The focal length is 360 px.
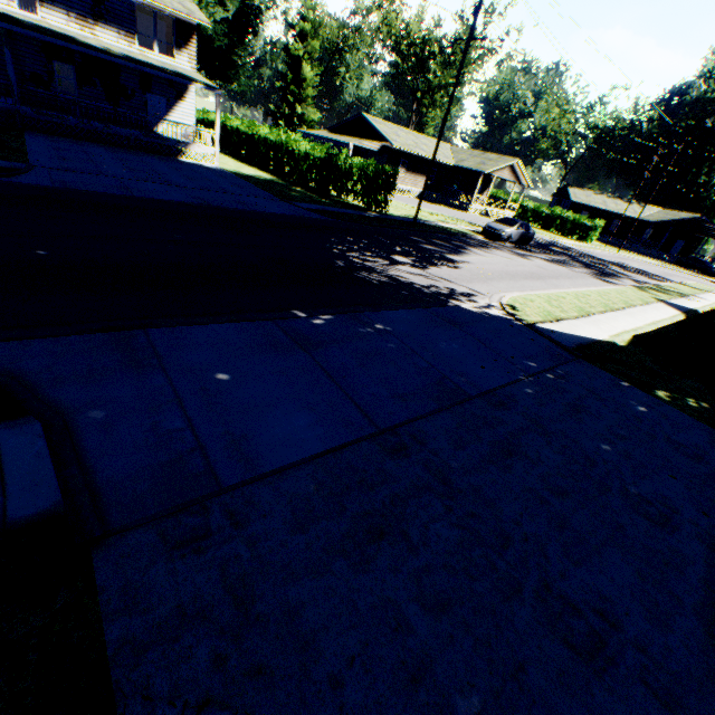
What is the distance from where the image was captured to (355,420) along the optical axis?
484 cm

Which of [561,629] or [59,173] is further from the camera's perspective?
[59,173]

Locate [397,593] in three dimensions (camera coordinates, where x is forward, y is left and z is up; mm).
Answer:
(3035, -337, -2006)

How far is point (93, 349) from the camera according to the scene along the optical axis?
4770 mm

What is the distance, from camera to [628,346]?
1087 centimetres

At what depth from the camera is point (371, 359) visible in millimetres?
6297

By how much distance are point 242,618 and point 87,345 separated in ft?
13.5

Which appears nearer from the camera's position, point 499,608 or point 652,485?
point 499,608

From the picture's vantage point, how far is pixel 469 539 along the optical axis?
367 centimetres

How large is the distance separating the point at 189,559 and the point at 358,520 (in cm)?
152

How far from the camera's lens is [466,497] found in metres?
4.14

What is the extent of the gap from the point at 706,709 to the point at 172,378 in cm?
602

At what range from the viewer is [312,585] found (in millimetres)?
2928

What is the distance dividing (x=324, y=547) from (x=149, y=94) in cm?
3247

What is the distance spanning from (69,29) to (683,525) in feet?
113

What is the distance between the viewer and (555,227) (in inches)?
1875

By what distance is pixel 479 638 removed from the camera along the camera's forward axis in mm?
2887

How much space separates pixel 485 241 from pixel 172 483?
2474 cm

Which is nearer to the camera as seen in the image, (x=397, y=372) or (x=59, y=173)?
(x=397, y=372)

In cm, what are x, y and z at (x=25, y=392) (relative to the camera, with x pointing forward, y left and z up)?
(380, 354, -37)

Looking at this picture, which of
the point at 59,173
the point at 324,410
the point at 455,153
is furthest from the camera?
the point at 455,153

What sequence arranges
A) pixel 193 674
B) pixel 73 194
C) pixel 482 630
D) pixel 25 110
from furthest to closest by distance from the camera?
pixel 25 110 → pixel 73 194 → pixel 482 630 → pixel 193 674

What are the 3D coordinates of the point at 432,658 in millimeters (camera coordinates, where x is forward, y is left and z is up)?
(2691, -568, -2267)
